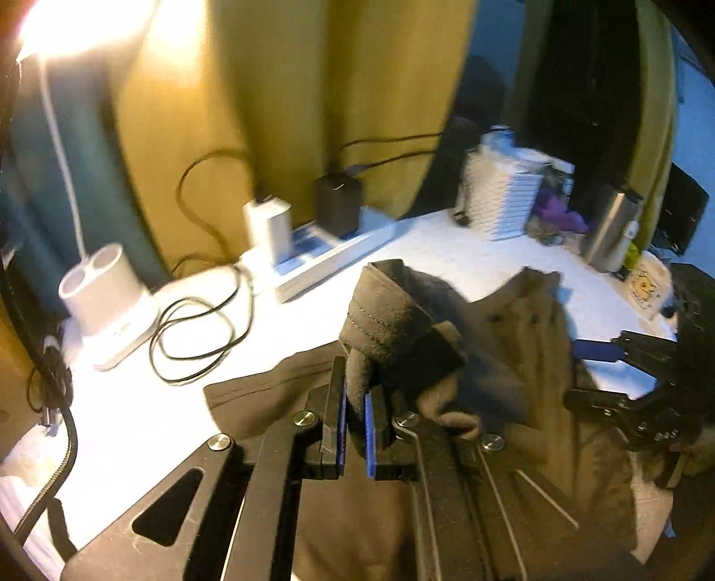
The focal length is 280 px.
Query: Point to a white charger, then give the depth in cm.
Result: (267,228), 24.2 cm
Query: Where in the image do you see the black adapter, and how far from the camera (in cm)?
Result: (338,209), 27.9 cm
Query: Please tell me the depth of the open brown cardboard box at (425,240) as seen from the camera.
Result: I'd need a view that shows the open brown cardboard box, and this one doesn't.
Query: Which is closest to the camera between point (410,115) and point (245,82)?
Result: Point (245,82)
